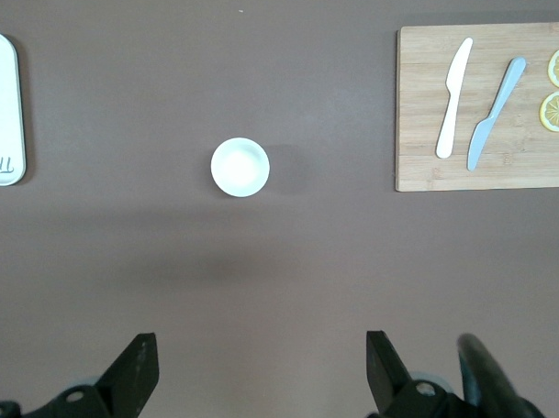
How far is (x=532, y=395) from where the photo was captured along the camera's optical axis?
0.605 metres

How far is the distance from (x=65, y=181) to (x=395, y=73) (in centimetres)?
52.7

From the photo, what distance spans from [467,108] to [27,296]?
748 mm

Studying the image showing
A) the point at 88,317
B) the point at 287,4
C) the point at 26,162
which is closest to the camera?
the point at 287,4

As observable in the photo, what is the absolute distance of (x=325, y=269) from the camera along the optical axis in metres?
0.569

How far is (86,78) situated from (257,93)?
253 millimetres

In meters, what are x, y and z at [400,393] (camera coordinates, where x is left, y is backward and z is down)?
(-0.036, -0.104, 0.055)

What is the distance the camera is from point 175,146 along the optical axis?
1.771 feet

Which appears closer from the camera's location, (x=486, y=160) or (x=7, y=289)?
(x=486, y=160)

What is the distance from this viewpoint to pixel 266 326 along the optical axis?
0.583m

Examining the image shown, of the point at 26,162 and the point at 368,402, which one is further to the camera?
the point at 368,402

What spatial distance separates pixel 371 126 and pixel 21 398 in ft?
2.391

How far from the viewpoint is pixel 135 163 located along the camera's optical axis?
1.783 ft

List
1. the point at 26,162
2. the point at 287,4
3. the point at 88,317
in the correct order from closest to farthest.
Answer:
the point at 287,4
the point at 26,162
the point at 88,317

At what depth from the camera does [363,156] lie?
0.542m

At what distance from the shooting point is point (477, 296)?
22.69 inches

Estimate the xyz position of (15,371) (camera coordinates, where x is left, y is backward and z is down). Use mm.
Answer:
(440, -594, 271)

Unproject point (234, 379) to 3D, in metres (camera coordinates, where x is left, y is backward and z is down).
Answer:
(0.076, -0.597, 0.288)

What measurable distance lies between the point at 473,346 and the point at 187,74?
50.6 centimetres

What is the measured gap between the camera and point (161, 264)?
1.860 feet

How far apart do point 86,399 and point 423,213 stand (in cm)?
53.6

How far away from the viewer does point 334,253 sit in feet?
1.853
